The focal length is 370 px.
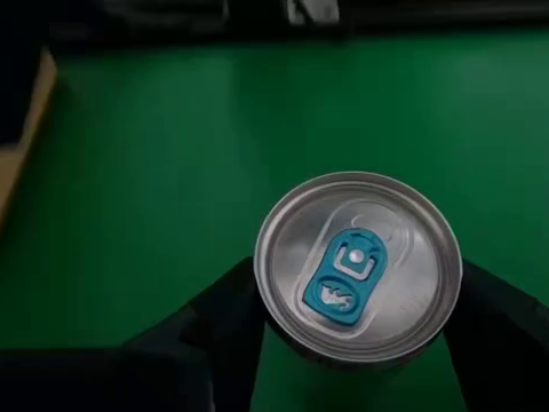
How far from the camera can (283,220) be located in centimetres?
10.0

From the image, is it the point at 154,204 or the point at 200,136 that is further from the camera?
the point at 200,136

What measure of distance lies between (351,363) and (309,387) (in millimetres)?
132

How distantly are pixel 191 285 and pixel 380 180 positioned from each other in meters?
0.172

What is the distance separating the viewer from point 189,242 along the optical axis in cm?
26.0

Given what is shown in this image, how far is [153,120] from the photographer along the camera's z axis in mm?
334

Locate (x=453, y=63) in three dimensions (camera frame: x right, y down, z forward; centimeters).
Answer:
(17.5, -13.9, 34.7)

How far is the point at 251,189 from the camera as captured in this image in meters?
0.281

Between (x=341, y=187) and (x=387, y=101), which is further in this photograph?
(x=387, y=101)

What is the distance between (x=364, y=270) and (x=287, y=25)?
35.0 cm

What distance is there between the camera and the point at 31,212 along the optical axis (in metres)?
0.287

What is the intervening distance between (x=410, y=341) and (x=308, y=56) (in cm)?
33.9

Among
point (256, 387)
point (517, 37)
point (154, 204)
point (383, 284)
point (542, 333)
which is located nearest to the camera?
point (542, 333)

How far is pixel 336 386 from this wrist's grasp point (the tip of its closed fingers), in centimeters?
12.1

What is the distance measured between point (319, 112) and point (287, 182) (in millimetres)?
81

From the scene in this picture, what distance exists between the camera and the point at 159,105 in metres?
0.344

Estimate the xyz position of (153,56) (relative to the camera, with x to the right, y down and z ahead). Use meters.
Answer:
(-0.122, -0.152, 0.389)

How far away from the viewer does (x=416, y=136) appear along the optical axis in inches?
11.69

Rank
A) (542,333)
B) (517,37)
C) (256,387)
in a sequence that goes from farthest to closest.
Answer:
1. (517,37)
2. (256,387)
3. (542,333)

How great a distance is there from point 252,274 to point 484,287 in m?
0.054

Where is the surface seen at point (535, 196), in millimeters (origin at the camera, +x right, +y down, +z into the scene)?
(191, -7, 254)

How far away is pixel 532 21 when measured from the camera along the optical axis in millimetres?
365

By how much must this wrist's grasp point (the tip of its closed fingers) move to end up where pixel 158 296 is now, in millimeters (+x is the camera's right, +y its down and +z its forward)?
(-93, 38, 132)

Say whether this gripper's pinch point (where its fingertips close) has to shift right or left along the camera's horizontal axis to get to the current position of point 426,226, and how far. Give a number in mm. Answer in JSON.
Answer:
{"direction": "right", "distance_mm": 20}

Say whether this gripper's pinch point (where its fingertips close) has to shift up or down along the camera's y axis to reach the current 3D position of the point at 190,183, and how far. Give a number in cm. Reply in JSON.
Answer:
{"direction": "up", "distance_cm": 3.6}

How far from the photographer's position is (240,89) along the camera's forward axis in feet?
1.141

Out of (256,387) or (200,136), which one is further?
(200,136)
